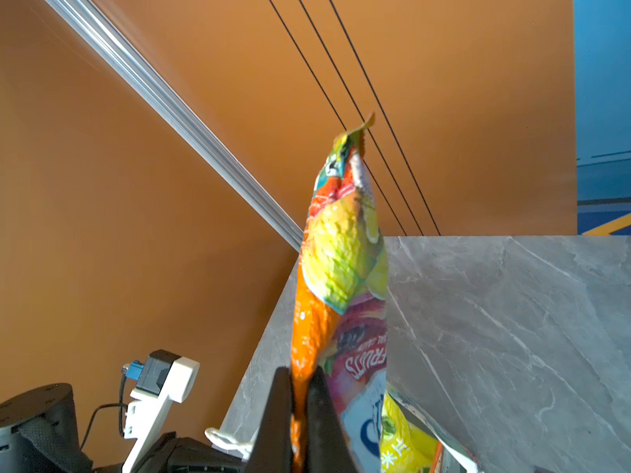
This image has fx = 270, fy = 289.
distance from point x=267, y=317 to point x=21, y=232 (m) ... 0.547
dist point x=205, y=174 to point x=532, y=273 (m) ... 0.677
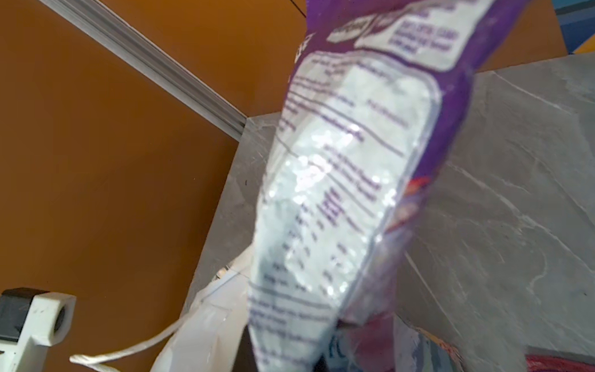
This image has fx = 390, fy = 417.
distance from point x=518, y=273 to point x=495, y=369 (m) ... 0.090
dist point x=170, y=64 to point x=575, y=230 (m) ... 0.664
